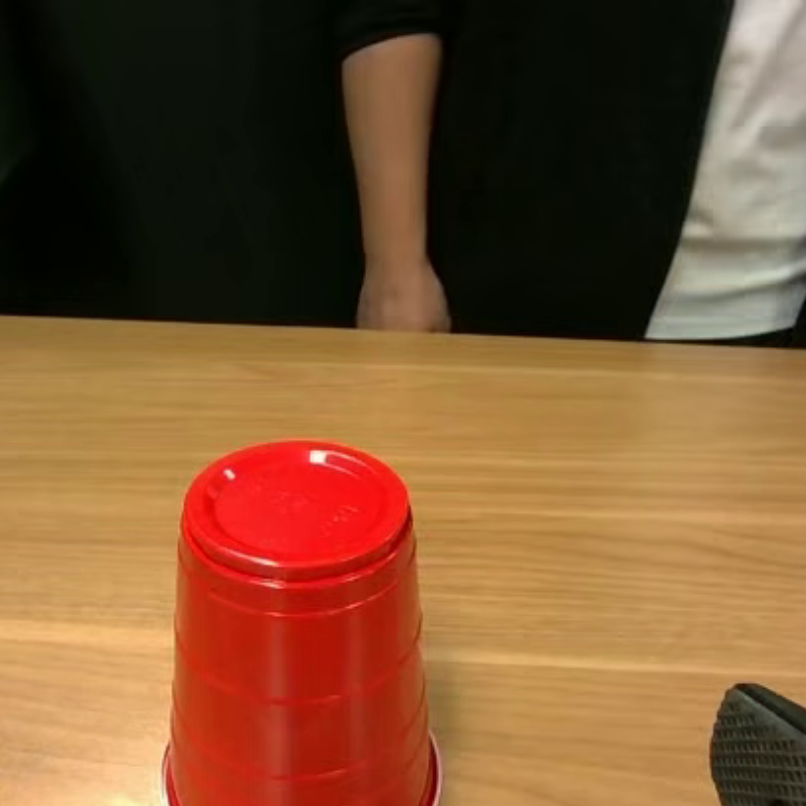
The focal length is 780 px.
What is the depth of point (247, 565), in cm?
18.4
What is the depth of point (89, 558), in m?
0.363
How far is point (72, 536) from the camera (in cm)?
37.8
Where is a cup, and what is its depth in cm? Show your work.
Location: (301, 765)
Edge pixels: (174, 669), (421, 669)
Span in the image = 421 - 174 = 247 px
True span ~ 6.8 cm
Depth = focal length * true span / span in the image = 780 * 6.8 / 247 = 21.5 cm
